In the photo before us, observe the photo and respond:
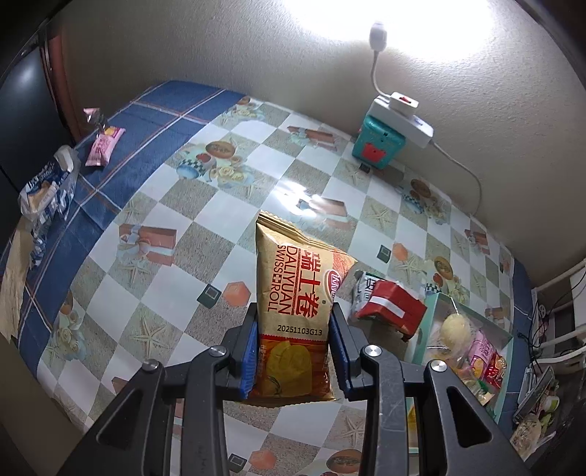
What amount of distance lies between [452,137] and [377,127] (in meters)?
0.172

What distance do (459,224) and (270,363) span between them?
1.600 ft

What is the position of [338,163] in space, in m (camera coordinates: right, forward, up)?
(0.083, 0.373, 0.157)

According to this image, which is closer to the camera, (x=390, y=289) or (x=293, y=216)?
(x=390, y=289)

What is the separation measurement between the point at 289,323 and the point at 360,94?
1.408ft

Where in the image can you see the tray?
(507, 370)

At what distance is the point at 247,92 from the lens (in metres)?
0.412

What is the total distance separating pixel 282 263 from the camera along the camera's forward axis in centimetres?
10.7

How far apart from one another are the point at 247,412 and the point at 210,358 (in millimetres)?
182

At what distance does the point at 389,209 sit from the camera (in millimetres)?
352

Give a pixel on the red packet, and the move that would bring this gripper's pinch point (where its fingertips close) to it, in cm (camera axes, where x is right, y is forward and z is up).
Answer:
(390, 311), offset (10.7, 9.1, -3.0)

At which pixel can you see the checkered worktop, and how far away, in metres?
[227, 205], 0.291 metres

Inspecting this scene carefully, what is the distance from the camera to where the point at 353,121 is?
1.284ft

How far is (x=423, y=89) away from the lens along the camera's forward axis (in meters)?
0.269

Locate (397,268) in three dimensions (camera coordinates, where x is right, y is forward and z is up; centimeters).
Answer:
(15.5, 30.6, -2.4)

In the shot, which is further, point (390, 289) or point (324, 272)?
point (390, 289)

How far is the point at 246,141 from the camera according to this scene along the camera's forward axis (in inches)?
13.73

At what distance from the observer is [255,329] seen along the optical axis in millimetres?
94

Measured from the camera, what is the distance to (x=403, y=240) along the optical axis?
32.9cm

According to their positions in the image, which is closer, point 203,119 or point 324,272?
point 324,272

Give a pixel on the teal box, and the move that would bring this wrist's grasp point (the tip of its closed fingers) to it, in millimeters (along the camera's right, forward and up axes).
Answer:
(378, 148), offset (153, 216, 217)
